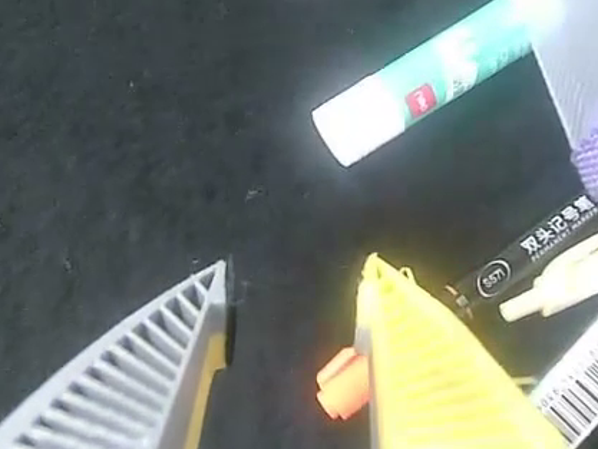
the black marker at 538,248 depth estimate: 187 mm
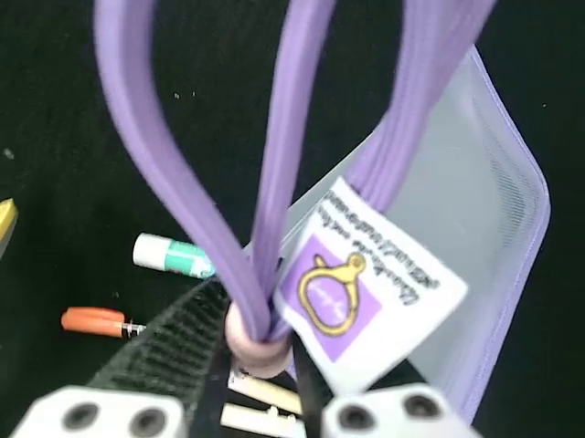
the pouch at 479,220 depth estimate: 283 mm
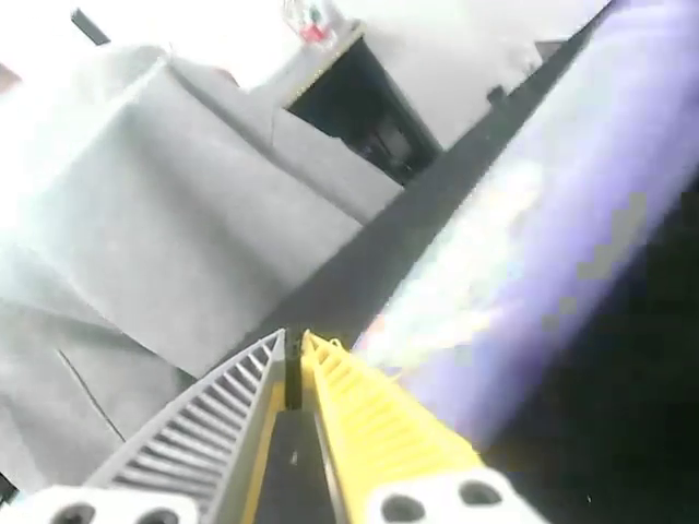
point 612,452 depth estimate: 186 mm
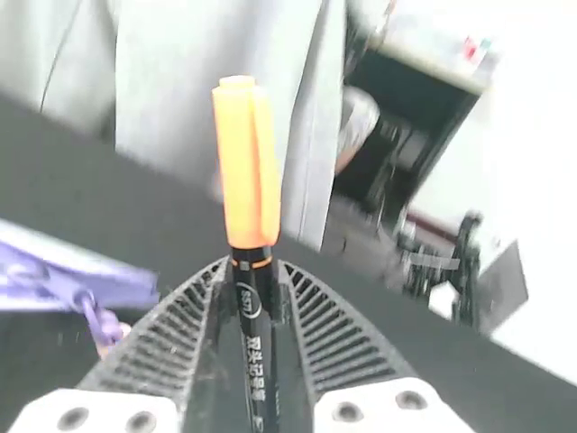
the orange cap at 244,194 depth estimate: 110 mm
